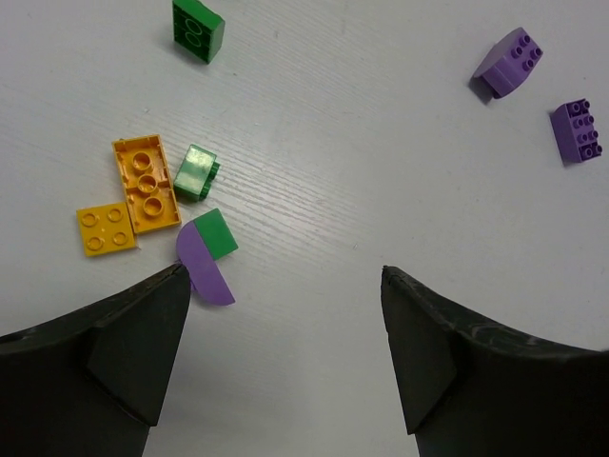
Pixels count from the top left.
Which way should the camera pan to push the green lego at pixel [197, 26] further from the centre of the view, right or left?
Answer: right
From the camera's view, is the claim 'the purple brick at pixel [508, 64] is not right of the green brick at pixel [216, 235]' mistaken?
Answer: yes
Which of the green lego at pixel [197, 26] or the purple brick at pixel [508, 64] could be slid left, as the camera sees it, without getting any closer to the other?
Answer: the green lego
